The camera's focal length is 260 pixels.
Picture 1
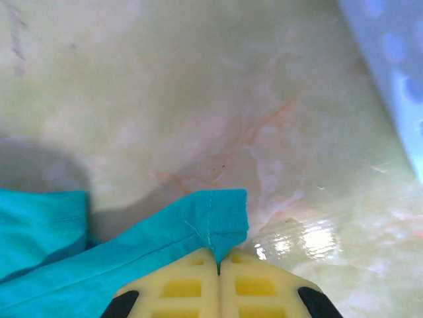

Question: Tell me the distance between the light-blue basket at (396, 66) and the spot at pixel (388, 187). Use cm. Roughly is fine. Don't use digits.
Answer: five centimetres

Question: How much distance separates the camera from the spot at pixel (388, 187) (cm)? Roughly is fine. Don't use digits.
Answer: eleven centimetres

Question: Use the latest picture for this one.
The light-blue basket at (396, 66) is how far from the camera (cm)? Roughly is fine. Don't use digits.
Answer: eight centimetres

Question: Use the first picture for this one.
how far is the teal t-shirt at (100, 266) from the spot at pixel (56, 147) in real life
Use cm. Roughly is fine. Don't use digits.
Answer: five centimetres

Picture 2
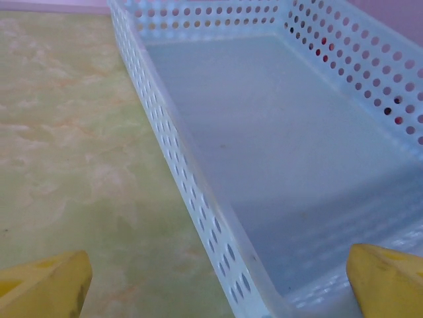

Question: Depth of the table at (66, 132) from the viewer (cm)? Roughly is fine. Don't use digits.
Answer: twenty-two centimetres

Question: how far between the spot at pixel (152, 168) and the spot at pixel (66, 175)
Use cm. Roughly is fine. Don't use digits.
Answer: six centimetres

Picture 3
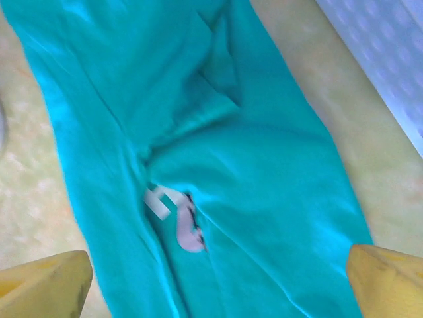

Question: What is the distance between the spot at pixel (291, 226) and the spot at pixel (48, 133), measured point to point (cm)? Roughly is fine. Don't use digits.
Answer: twenty-three centimetres

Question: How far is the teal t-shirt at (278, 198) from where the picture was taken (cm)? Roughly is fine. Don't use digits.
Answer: nineteen centimetres

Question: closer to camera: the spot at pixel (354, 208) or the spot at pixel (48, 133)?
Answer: the spot at pixel (354, 208)

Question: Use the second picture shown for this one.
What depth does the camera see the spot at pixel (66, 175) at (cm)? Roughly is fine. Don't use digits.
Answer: nineteen centimetres

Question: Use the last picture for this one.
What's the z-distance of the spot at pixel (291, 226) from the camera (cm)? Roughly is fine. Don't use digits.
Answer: eighteen centimetres

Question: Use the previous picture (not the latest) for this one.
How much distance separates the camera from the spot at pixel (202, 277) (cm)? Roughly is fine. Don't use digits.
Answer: sixteen centimetres

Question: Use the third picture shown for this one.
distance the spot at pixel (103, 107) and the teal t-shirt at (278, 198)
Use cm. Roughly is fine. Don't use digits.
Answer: sixteen centimetres

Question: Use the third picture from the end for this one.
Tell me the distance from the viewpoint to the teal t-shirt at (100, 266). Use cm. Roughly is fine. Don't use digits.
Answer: eleven centimetres

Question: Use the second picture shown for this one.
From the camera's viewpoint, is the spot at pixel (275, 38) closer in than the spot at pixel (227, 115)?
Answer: no

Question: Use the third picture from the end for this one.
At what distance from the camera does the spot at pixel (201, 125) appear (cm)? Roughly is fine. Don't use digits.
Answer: eleven centimetres

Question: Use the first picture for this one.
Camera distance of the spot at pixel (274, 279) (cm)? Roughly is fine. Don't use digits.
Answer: seven centimetres

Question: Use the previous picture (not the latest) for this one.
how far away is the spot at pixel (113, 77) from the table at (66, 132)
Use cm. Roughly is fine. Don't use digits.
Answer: nine centimetres

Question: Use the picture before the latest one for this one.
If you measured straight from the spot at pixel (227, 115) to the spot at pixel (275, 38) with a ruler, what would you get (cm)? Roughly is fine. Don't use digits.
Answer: eighteen centimetres

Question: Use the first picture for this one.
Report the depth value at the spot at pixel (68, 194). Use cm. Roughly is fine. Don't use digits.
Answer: eleven centimetres

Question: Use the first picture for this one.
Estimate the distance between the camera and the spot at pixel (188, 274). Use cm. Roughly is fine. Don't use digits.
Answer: seven centimetres

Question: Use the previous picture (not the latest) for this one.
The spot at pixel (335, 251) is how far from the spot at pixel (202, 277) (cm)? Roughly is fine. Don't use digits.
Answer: ten centimetres

